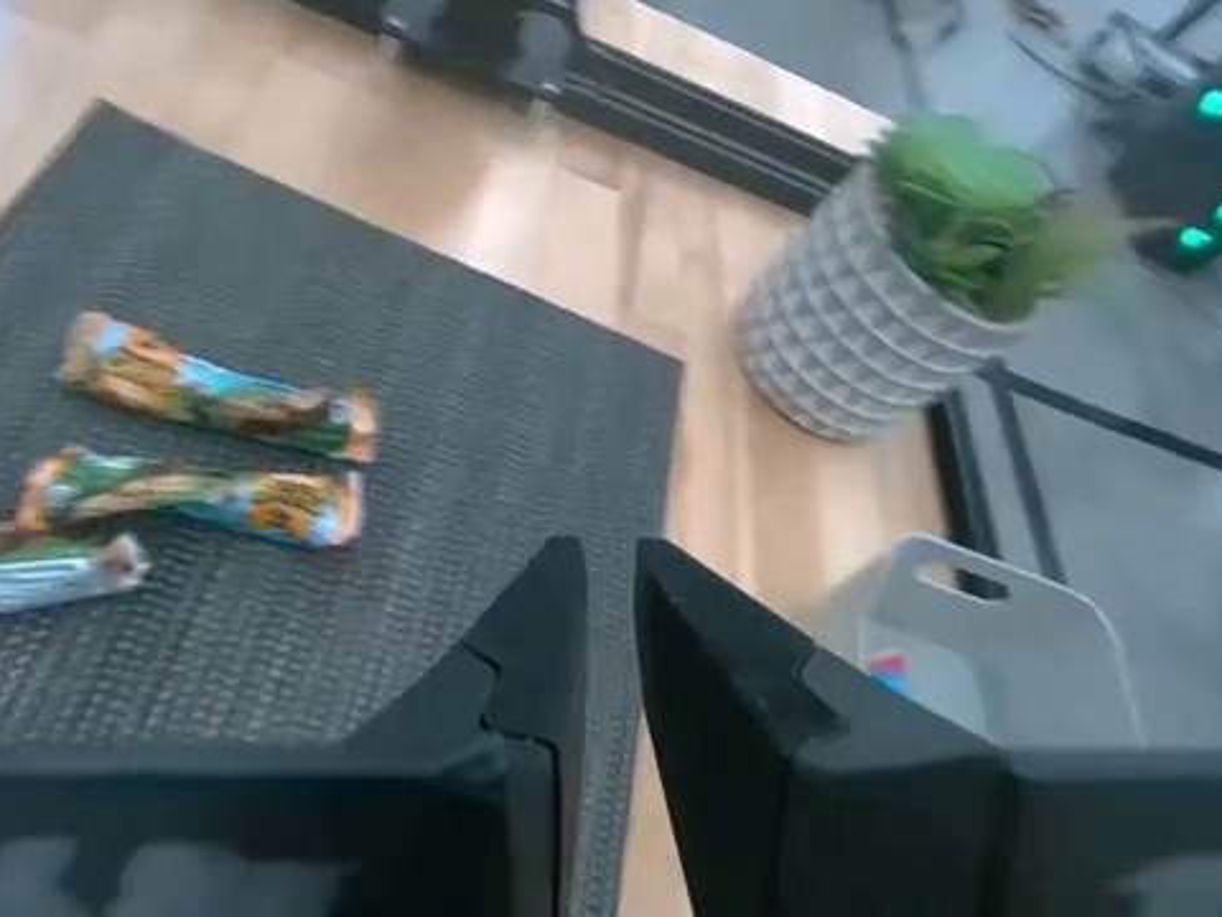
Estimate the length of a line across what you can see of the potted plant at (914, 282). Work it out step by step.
True size ≈ 12.2 cm
Edges: (830, 197), (990, 358)
Size in pixels = √((990 - 830)² + (358 - 197)²) = 227 px
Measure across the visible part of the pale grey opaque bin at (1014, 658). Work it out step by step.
True size ≈ 14.8 cm
Edges: (841, 589), (1136, 707)
Size in pixels = √((1136 - 841)² + (707 - 589)²) = 318 px
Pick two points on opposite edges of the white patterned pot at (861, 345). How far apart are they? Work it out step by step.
True size ≈ 12.1 cm
Edges: (784, 248), (933, 398)
Size in pixels = √((933 - 784)² + (398 - 248)²) = 211 px
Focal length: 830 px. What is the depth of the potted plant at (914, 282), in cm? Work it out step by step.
Distance = focal length · true size / size in pixels = 830 · 12.2 / 227 = 44.6 cm
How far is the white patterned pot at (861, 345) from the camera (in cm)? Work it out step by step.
Distance = focal length · true size / size in pixels = 830 · 12.1 / 211 = 47.6 cm
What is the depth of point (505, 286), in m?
0.486
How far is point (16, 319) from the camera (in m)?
0.365
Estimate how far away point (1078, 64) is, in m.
3.589
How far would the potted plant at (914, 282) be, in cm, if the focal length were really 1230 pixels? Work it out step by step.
Distance = focal length · true size / size in pixels = 1230 · 12.2 / 227 = 66.1 cm
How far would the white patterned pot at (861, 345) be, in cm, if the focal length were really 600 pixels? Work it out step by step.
Distance = focal length · true size / size in pixels = 600 · 12.1 / 211 = 34.4 cm
